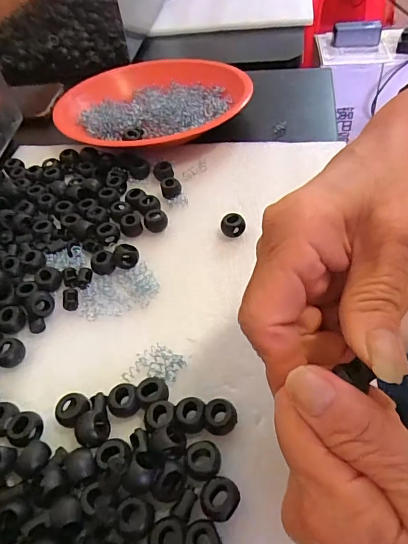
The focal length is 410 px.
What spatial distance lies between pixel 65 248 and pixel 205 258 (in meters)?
0.104

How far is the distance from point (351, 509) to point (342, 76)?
1260mm

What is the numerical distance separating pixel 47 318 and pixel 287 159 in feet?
0.758

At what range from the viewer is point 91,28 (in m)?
0.567

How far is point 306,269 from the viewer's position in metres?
0.153

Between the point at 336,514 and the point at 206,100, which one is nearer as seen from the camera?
the point at 336,514

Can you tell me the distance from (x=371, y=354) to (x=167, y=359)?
0.128 metres

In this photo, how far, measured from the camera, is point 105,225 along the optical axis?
30.4 centimetres

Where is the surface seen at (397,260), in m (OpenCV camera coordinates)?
(0.072, -0.004, 0.150)

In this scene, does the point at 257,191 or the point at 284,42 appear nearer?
the point at 257,191

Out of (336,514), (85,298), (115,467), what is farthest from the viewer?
(85,298)

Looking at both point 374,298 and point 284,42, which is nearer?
point 374,298

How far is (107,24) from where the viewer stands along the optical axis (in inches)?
22.13

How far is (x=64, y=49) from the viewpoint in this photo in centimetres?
52.8

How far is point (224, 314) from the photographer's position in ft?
0.852

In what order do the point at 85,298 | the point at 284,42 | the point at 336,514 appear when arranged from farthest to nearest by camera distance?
the point at 284,42, the point at 85,298, the point at 336,514

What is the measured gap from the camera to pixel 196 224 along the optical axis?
0.313m

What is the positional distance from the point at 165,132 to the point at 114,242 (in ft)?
0.470

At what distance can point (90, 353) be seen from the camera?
0.813 feet

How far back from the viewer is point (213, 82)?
44.7cm

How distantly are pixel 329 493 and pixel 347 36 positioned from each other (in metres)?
1.356

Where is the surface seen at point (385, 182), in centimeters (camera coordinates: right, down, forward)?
(7.2, -3.5, 16.0)

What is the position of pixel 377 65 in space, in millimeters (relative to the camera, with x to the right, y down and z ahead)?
(498, -594, 1162)
